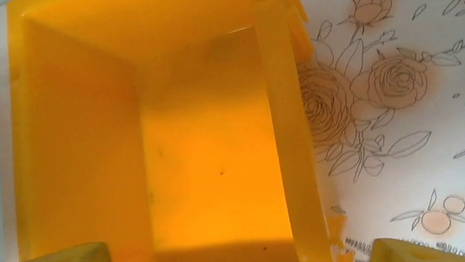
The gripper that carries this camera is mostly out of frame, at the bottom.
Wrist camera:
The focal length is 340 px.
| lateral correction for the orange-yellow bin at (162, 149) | left |
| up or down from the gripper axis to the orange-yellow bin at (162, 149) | down |
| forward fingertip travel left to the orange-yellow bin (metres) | 0.11 |
